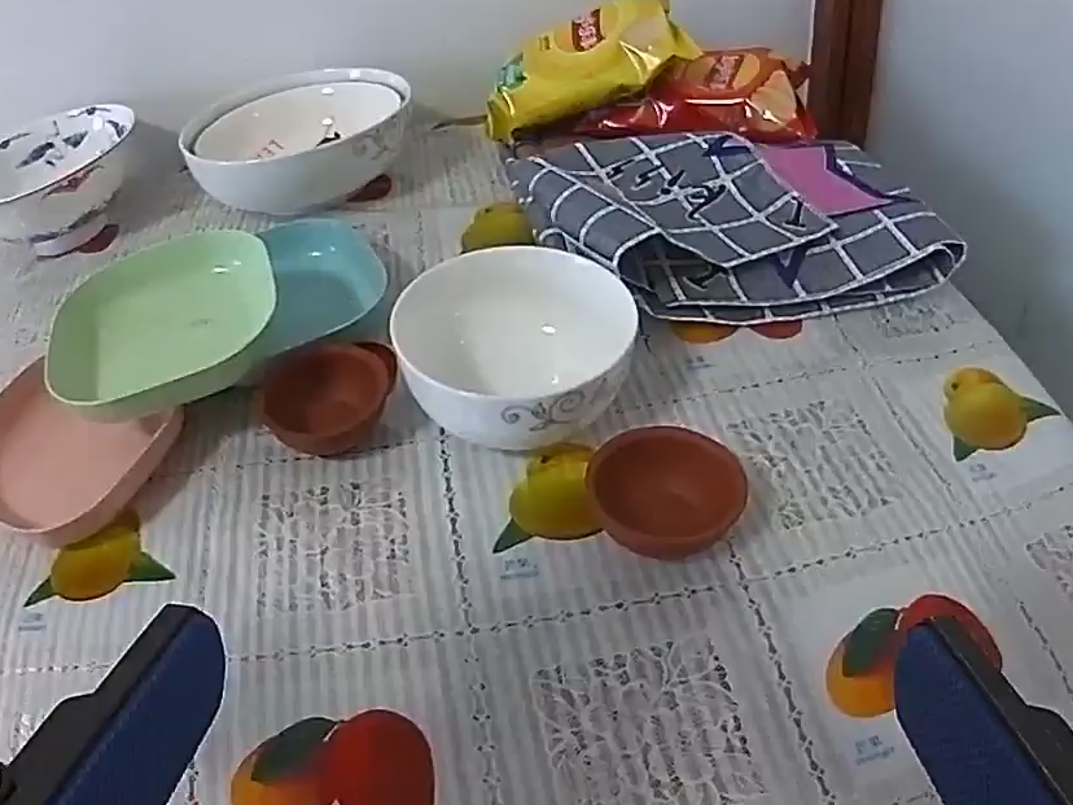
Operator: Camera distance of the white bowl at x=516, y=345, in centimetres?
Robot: Depth: 43.6 centimetres.
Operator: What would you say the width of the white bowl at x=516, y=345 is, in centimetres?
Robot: Probably around 11.7 centimetres.
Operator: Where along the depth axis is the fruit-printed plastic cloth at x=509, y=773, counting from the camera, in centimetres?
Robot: Maybe 28.0 centimetres.
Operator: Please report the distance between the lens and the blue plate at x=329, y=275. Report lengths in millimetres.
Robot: Depth: 519 millimetres.
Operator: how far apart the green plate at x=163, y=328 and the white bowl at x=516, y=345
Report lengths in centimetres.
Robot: Approximately 21.4 centimetres.
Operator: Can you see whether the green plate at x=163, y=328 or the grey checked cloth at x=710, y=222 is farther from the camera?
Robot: The grey checked cloth.
